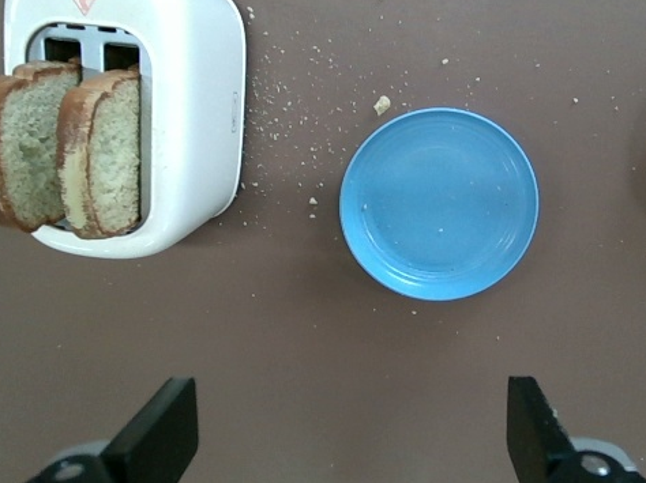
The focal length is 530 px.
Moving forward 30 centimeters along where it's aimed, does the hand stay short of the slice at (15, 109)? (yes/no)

No.

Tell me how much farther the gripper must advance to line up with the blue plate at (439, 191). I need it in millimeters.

~381 millimeters.

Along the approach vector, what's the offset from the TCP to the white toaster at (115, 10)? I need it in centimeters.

~20.8 centimeters.

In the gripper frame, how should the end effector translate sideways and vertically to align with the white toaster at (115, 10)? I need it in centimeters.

17.6 centimeters to the left; 16.7 centimeters up.

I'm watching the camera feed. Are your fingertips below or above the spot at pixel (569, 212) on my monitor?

Below.

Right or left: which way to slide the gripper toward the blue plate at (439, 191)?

Right.

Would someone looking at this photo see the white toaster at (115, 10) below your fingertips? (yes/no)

No.

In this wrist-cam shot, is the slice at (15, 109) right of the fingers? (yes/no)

No.

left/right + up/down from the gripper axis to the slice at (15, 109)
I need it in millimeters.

216 millimeters to the left; 97 millimeters up.

